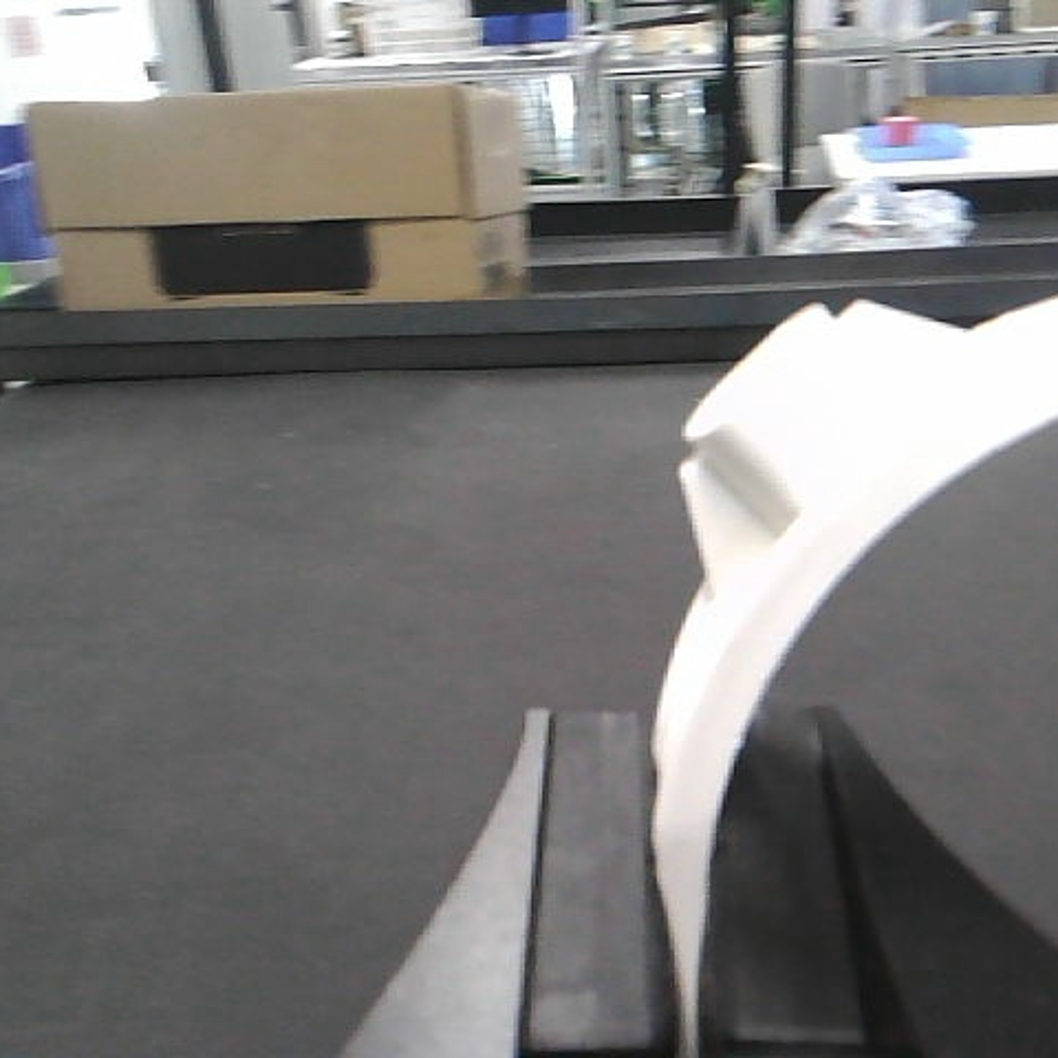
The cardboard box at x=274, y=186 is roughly 20.4 centimetres across.
